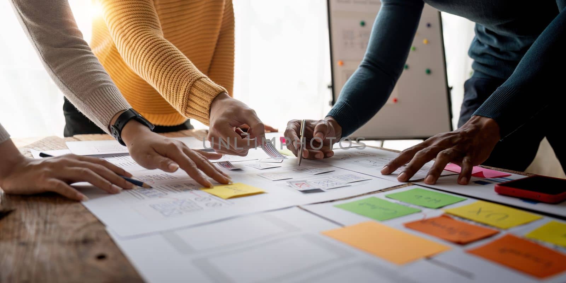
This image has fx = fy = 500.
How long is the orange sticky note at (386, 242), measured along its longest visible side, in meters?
Probably 0.102 metres.

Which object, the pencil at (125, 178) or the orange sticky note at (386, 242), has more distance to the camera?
Farther: the pencil

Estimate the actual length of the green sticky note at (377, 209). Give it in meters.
Looks like 0.082 metres.

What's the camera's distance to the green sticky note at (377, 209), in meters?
0.486 metres or so.

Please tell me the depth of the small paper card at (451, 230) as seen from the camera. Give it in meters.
Estimated at 0.430 metres.

